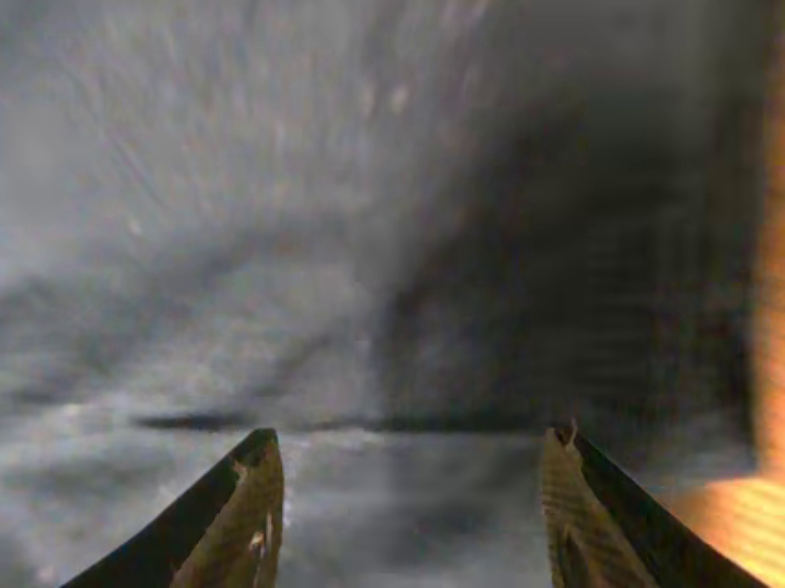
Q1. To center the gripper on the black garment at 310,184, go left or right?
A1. left

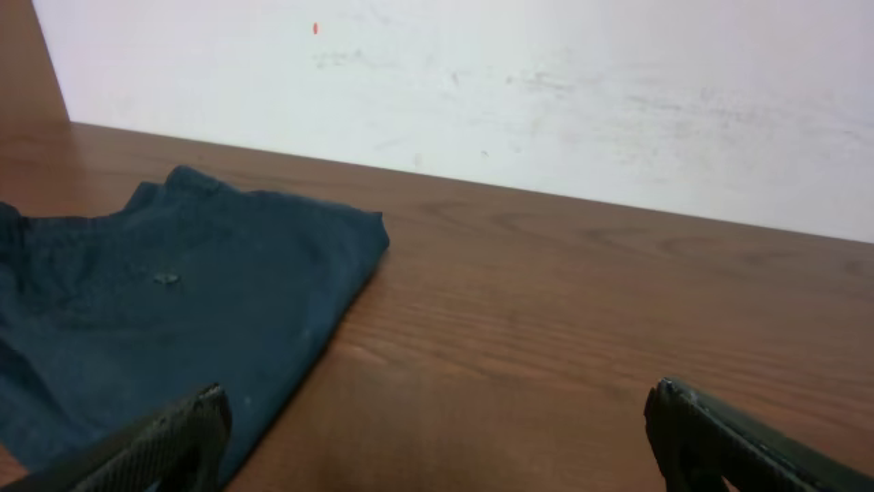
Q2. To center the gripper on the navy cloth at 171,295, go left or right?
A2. left

